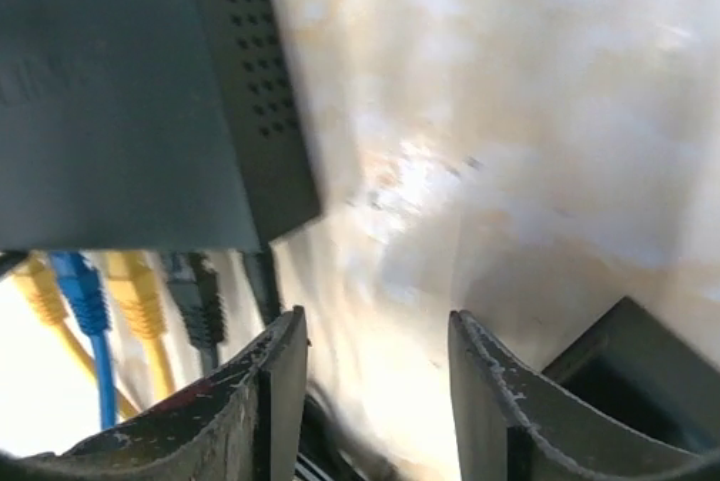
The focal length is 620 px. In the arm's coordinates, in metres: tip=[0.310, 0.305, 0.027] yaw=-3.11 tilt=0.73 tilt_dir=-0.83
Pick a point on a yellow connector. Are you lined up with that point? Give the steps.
Yellow connector: at (130, 280)
Where the gripper would land, going straight down: (402, 304)
Error right in the picture: about -0.085 m
Error up in the picture: about -0.006 m, after correcting for the viewing angle (in raw pixels, the point is above the landing spot)
Picture right, in the arm's axes = (cos(yaw), sin(yaw)) = (cos(-3.11), sin(-3.11)) = (-1.000, -0.032)
Picture up, in the arm's axes = (-sin(yaw), cos(yaw)) = (0.032, -1.000)
Move = error right * picture right + error up * picture up = -0.085 * (-1.000, -0.032) + (-0.006) * (0.032, -1.000) = (0.085, 0.009) m
Target = tip + move = (0.310, 0.305) + (0.085, 0.009) = (0.395, 0.314) m
Length of the move = sqrt(0.085^2 + 0.009^2) = 0.085 m
Lined up (within 0.02 m)? 0.085 >= 0.02, so no
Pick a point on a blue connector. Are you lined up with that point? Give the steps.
Blue connector: at (80, 287)
Where the gripper would land, going straight down: (402, 304)
Error right in the picture: about -0.113 m
Error up in the picture: about -0.014 m, after correcting for the viewing angle (in raw pixels, the point is above the landing spot)
Picture right, in the arm's axes = (cos(yaw), sin(yaw)) = (cos(-3.11), sin(-3.11)) = (-1.000, -0.032)
Picture up, in the arm's axes = (-sin(yaw), cos(yaw)) = (0.032, -1.000)
Move = error right * picture right + error up * picture up = -0.113 * (-1.000, -0.032) + (-0.014) * (0.032, -1.000) = (0.113, 0.018) m
Target = tip + move = (0.310, 0.305) + (0.113, 0.018) = (0.423, 0.323) m
Length of the move = sqrt(0.113^2 + 0.018^2) = 0.114 m
Lined up (within 0.02 m)? 0.114 >= 0.02, so no
